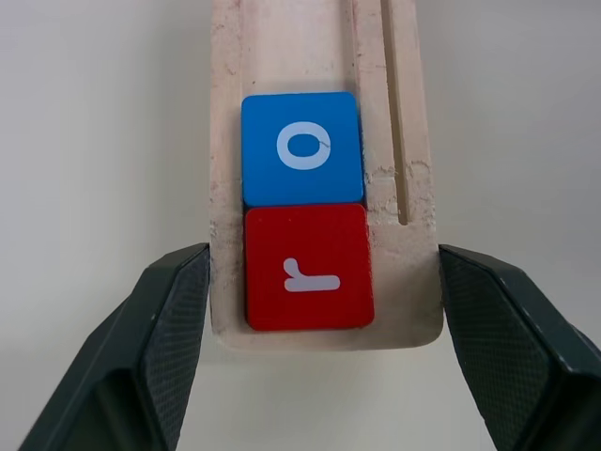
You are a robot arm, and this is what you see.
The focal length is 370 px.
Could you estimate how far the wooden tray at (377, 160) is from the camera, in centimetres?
10.0 cm.
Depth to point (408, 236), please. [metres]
0.097 m.
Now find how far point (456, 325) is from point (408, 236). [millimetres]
25 mm.
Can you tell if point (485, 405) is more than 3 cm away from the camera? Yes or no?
Yes.
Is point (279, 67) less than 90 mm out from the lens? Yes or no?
No.
